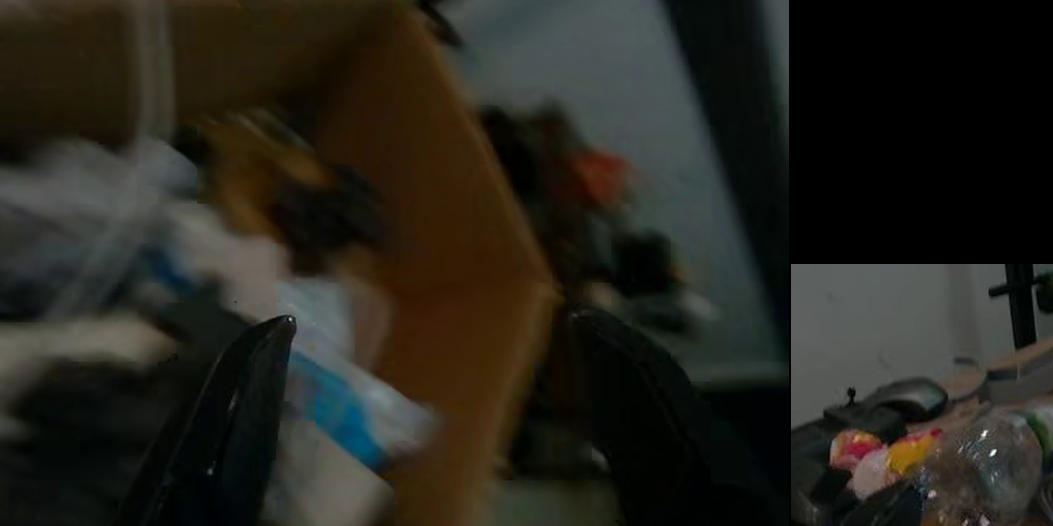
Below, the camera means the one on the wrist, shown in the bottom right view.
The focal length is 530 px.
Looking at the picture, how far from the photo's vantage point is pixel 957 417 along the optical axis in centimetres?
46.4

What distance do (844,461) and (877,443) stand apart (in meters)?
0.03

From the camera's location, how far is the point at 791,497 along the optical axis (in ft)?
0.91

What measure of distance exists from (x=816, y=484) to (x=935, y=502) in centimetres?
6.1

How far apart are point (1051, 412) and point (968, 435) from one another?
2.33 inches

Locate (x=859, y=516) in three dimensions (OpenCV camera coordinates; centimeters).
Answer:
(-1.0, 2.0, 8.9)

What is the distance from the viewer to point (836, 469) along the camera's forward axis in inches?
11.26

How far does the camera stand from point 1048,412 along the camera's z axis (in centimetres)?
30.7

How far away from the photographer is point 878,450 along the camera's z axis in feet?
1.11

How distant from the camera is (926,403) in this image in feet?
1.52

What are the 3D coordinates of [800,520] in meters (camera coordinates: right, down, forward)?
(-0.058, 0.061, 0.270)

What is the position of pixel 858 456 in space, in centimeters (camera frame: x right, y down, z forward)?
(-3.9, 3.9, 34.7)

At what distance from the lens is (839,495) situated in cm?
29.7

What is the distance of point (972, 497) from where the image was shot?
27.4cm

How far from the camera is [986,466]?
27.3 centimetres
